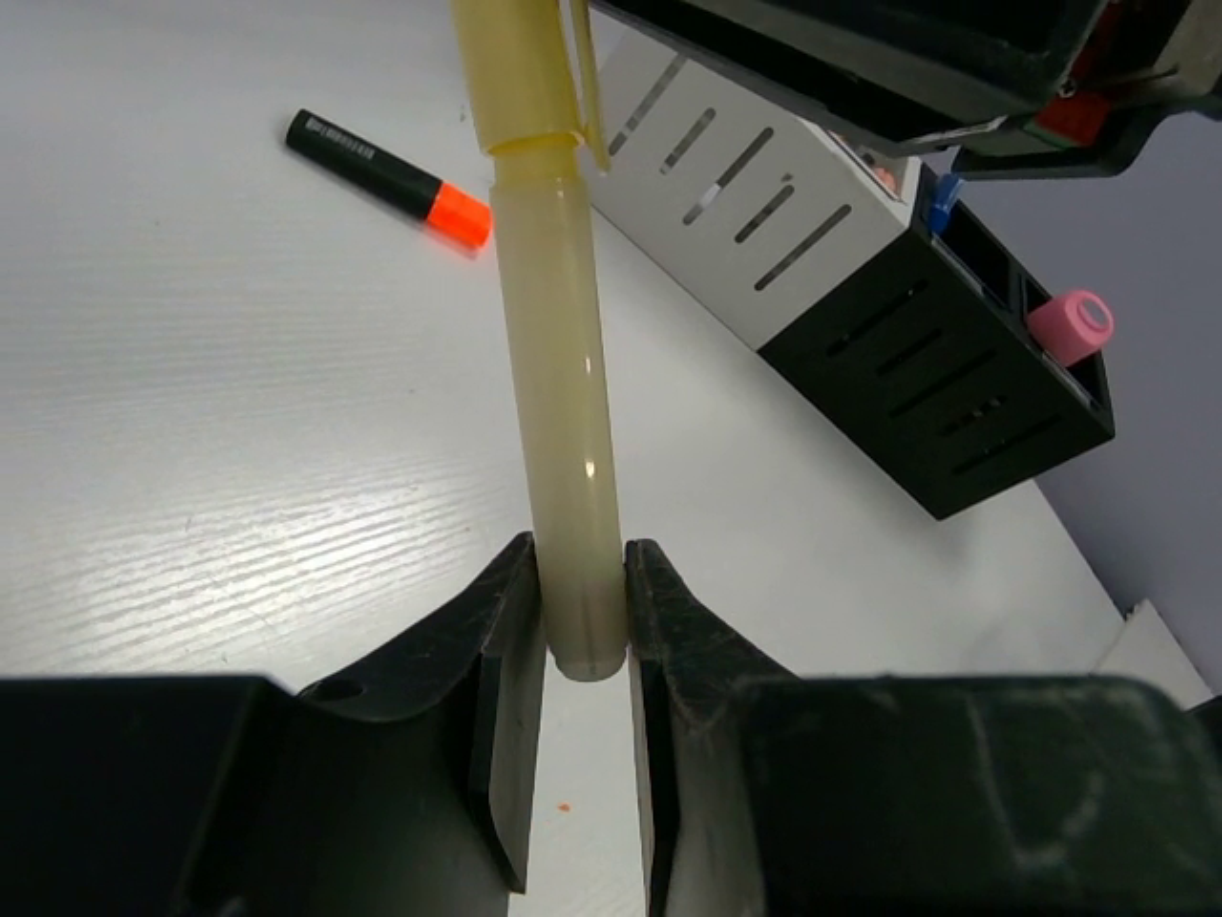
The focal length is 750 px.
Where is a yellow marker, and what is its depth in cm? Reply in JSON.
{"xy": [531, 132], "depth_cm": 10.2}
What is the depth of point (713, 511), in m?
0.41
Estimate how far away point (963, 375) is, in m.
0.46
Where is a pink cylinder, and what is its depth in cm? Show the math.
Pixel: (1072, 325)
Edges: (1056, 296), (1087, 353)
Size in pixels = √((1087 - 1056)² + (353 - 296)²) = 65 px
True size ≈ 4.1 cm
Depth = focal length × true size / size in pixels = 750 × 4.1 / 65 = 47.3 cm
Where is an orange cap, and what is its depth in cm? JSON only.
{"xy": [464, 218], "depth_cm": 38.1}
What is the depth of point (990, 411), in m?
0.47
